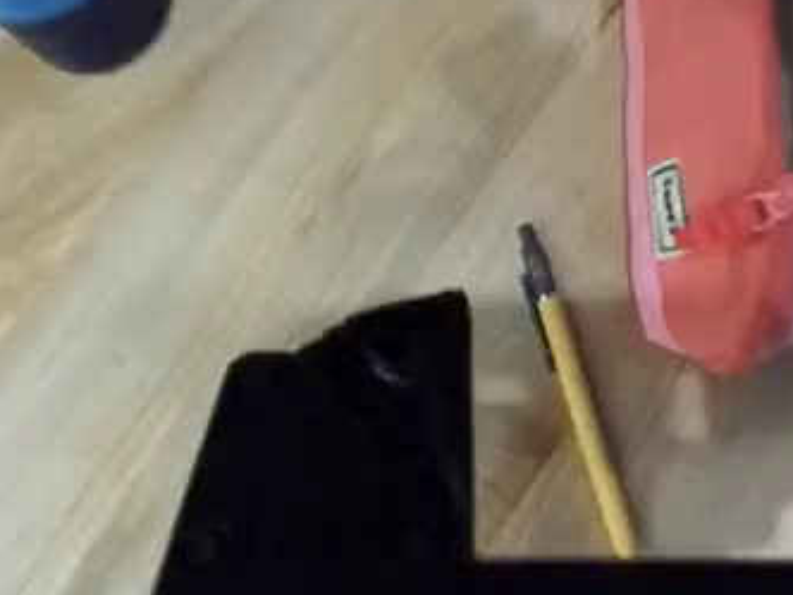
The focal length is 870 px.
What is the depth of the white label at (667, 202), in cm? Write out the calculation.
Real size ≈ 3.5 cm
Endpoints: (663, 164), (673, 254)
Size in pixels = sqrt((673 - 663)^2 + (254 - 164)^2) = 91 px
Depth = focal length * real size / size in pixels = 870 * 3.5 / 91 = 33.5 cm
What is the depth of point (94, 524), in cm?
37.3
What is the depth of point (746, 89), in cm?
30.1
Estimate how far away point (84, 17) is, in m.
0.36
